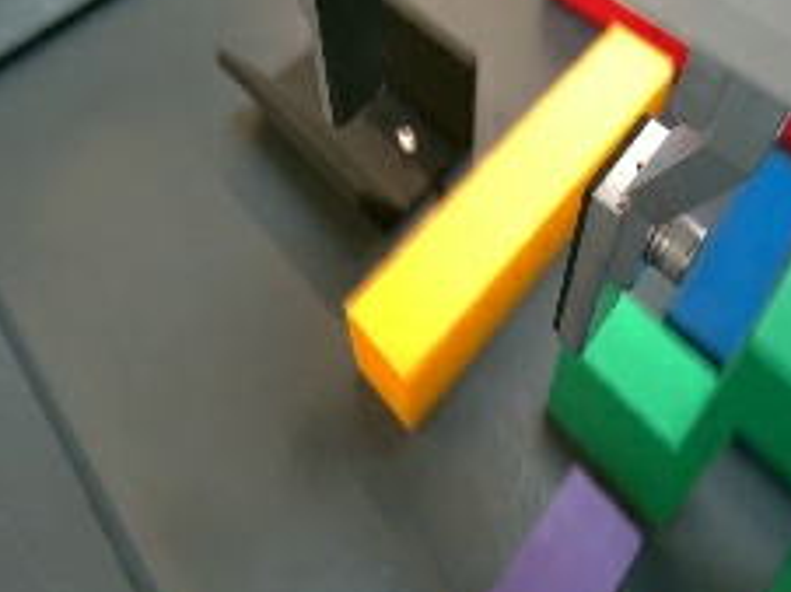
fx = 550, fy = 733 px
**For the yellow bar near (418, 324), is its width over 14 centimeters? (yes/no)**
no

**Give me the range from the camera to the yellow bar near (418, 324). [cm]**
Somewhere near 22.5 centimeters.

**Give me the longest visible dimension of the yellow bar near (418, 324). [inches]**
I make the yellow bar near (418, 324) about 8.0 inches.

